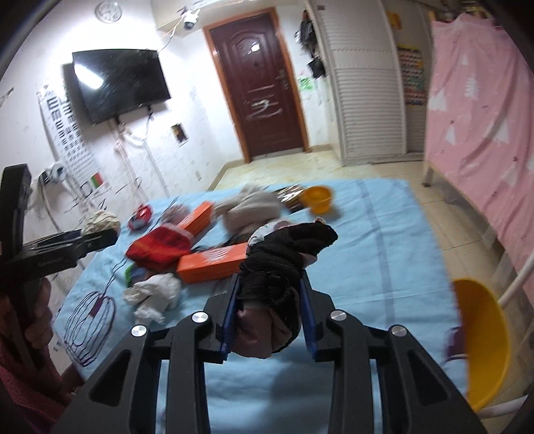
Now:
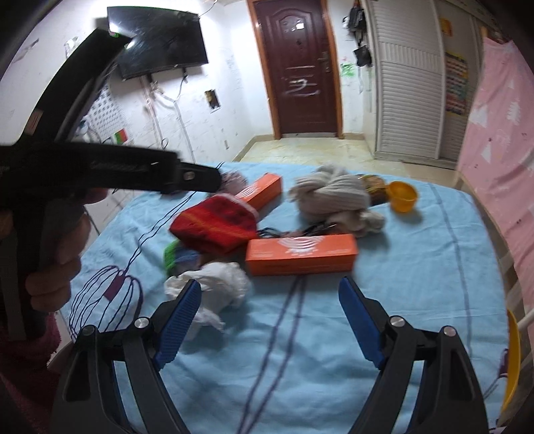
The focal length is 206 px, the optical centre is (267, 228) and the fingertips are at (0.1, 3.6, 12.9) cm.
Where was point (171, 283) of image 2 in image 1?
[127, 292]
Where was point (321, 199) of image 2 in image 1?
[233, 216]
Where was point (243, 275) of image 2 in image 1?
[175, 282]
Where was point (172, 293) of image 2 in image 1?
[127, 299]
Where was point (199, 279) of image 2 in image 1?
[143, 286]
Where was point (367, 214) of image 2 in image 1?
[276, 221]
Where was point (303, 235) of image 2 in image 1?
[220, 247]
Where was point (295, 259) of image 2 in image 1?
[209, 266]
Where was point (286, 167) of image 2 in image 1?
[225, 193]
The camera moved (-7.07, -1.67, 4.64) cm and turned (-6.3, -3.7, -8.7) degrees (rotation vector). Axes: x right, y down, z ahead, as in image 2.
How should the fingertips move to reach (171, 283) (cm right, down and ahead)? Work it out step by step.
Same point in image 1: (127, 292)
Lens distortion: too large to triangulate
Depth by eye ≈ 14.3 cm
Right of the camera ≈ -7.5 cm
Down from the camera ≈ 4.4 cm
From the fingertips = (right, down, depth) − fingertips = (-7.5, 4.4, 14.3) − (0.1, 3.6, 12.9) = (-7.6, 0.8, 1.4) cm
Between the fingers? no
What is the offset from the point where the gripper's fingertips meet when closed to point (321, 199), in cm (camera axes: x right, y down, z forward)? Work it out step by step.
Same point in image 1: (233, 216)
Lens distortion: small
With the camera's turn undone = (233, 216) rotated by (6.3, 3.7, 8.7) degrees = (250, 189)
Disparity in x = 250 − 321 = -71 px
Pixels from centre = 250 − 267 = -17 px
Depth = (focal length × move right − pixels from centre × move ahead) / disparity = (206 × (-7.07) − (-17) × 4.64) / (-71) = (-1456.42 − (-78.88)) / (-71) = -1377.54 / (-71) = 19.4 cm
Right of the camera ≈ 5.3 cm
Down from the camera ≈ -2.8 cm
From the fingertips = (right, down, depth) − fingertips = (5.3, -2.8, 19.4) − (0.1, 3.6, 12.9) = (5.2, -6.4, 6.5) cm
Between the fingers? no
